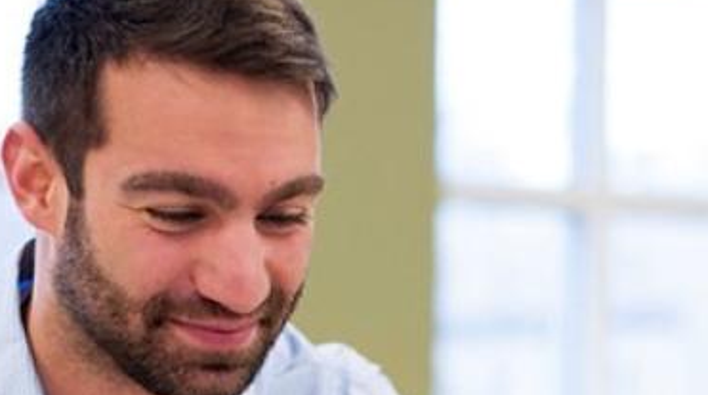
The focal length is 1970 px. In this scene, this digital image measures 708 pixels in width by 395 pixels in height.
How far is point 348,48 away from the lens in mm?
4214

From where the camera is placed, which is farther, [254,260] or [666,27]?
[666,27]

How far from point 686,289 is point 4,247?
68.2 inches

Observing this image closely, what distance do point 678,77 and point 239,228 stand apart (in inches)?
140

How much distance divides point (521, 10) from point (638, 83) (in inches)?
14.7

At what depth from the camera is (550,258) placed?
15.5 ft

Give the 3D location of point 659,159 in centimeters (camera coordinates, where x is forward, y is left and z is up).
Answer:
(488, -75, 9)

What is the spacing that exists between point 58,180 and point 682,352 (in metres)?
3.50

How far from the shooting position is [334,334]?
13.7 feet

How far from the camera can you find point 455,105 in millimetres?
4617

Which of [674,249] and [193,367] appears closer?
[193,367]

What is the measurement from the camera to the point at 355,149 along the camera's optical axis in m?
4.22

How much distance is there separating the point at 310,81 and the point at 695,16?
358 cm

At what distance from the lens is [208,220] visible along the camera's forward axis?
4.93 feet

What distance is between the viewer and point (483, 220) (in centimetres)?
463

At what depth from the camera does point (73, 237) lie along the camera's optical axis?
1.57 m

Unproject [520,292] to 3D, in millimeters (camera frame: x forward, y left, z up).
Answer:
(4687, -395, -227)

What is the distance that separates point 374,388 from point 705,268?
3.23m

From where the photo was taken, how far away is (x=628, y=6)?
4889 mm

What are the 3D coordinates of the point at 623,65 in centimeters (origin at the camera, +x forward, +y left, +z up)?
(487, -66, 32)

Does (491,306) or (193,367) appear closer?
(193,367)
